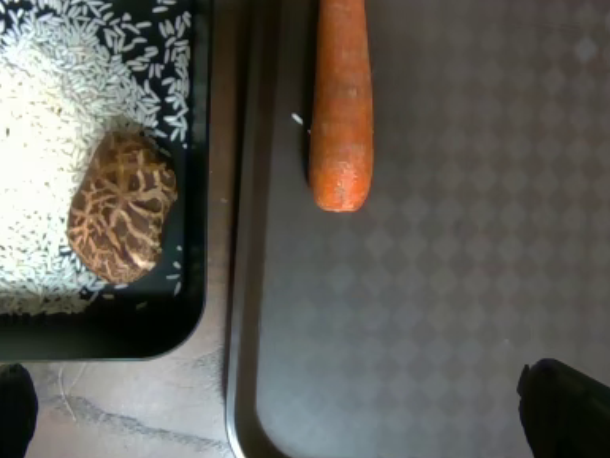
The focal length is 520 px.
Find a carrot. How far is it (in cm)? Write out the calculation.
Pixel: (341, 173)
Opposite edges: (317, 66), (369, 66)
Apparent size = 369 − 317 = 52 px
True size ≈ 2.3 cm
Distance from the camera = focal length × true size / apparent size = 520 × 2.3 / 52 = 23.0 cm
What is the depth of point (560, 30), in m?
0.27
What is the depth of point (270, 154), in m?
0.24
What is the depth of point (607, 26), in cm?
27.0
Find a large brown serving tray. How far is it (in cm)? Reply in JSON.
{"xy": [563, 236], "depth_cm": 26.9}
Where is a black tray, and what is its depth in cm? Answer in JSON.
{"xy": [133, 325], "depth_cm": 23.4}
